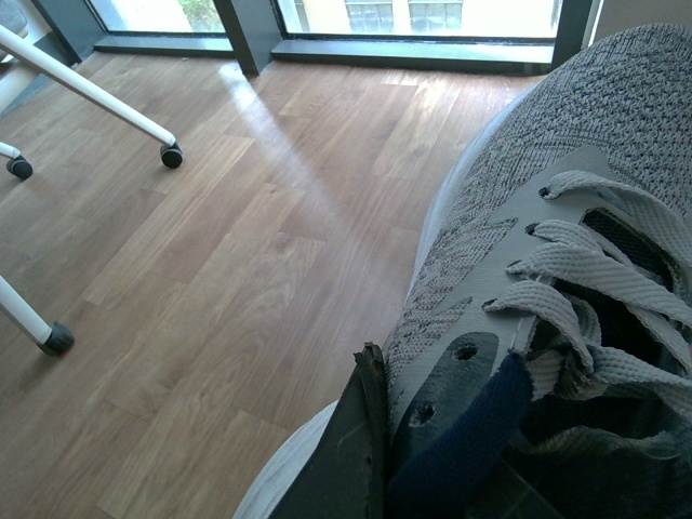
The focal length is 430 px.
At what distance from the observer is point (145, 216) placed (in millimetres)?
1037

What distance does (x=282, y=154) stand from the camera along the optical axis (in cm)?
108.2

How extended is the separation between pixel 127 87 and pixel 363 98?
921 millimetres

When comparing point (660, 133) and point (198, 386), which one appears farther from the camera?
point (198, 386)

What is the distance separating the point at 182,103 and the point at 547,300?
4.924 ft

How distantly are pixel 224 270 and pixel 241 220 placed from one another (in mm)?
141

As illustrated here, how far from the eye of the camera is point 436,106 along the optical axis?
42.42 inches

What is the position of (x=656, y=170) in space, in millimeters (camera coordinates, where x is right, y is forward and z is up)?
(79, 109, 24)

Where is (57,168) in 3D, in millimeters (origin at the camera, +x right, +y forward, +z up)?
(-860, 1278, 292)

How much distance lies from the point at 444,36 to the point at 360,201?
646 millimetres

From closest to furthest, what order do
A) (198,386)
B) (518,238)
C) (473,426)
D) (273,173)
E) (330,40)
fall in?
(473,426) < (518,238) < (198,386) < (273,173) < (330,40)

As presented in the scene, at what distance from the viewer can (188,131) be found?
4.123ft

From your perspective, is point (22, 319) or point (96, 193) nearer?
point (22, 319)

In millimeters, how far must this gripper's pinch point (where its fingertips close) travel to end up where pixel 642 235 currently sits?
70

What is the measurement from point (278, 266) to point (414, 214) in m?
0.284

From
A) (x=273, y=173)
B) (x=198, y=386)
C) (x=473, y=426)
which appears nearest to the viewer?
(x=473, y=426)

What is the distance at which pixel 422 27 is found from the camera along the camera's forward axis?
1.232 meters

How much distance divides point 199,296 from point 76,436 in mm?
306

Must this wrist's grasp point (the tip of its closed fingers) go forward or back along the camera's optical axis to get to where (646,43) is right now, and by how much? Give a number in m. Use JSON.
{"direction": "forward", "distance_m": 0.031}

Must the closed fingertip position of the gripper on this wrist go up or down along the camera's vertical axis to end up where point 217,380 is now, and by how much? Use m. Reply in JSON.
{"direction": "down", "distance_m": 0.169}

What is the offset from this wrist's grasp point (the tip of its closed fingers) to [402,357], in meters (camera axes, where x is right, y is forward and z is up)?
(0.002, -0.016, 0.003)

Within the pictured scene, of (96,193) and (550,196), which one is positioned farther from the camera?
(96,193)

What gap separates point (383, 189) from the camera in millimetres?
912

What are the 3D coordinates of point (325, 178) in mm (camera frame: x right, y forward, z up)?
(-44, 979, 196)

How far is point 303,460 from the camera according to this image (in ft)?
0.315

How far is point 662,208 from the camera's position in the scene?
0.336 feet

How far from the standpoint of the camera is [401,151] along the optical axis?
985 millimetres
